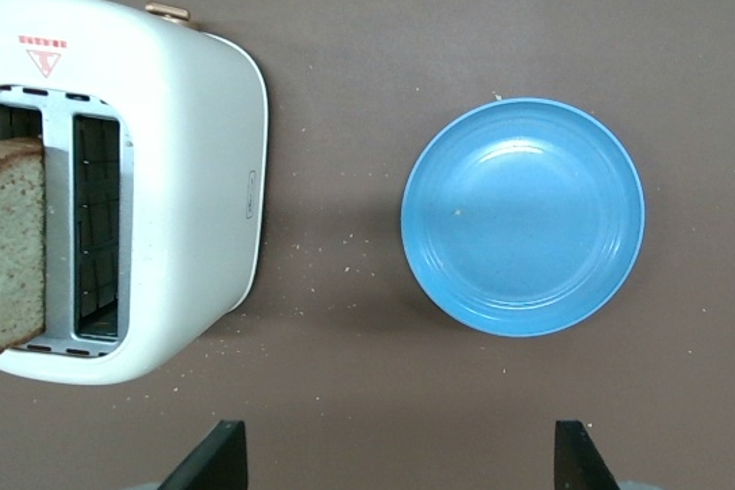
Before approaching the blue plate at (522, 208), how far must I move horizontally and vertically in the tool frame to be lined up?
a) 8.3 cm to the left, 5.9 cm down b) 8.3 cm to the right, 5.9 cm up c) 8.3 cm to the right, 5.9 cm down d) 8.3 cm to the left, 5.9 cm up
b) 8.3 cm to the right, 5.9 cm up
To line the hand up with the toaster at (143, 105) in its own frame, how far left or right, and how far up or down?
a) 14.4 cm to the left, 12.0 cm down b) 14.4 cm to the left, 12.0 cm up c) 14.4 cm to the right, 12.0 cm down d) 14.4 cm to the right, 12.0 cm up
b) 14.4 cm to the left, 12.0 cm up
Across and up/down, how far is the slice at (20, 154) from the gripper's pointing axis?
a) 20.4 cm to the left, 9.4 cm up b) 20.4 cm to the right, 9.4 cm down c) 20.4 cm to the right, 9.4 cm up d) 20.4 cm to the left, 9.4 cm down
a) 20.4 cm to the left, 9.4 cm up
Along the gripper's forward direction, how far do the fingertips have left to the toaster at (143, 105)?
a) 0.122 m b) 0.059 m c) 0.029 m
a) 0.122 m
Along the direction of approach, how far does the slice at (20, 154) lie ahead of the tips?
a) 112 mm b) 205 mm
a) 112 mm
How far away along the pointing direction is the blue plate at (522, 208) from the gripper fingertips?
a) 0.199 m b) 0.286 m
b) 0.286 m
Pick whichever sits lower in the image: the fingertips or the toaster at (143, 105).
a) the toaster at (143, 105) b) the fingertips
b) the fingertips
